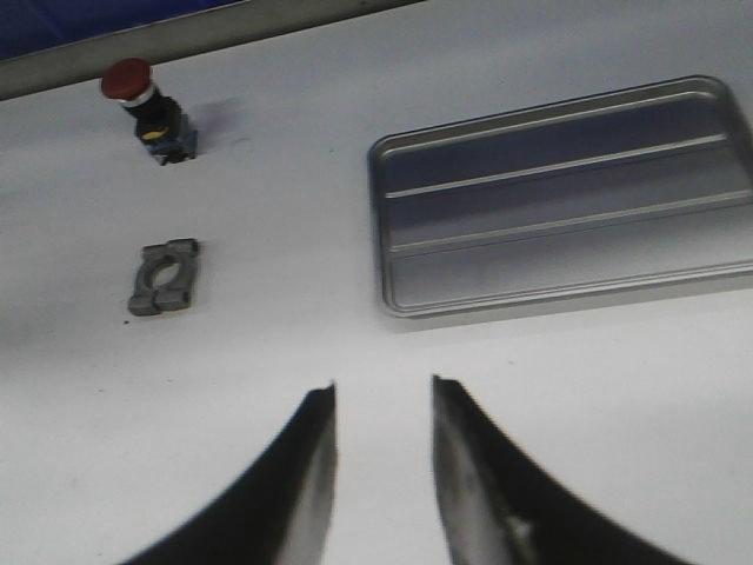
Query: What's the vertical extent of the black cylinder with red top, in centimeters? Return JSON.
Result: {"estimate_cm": 7.7}
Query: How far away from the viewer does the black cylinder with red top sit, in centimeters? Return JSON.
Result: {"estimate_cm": 44.4}
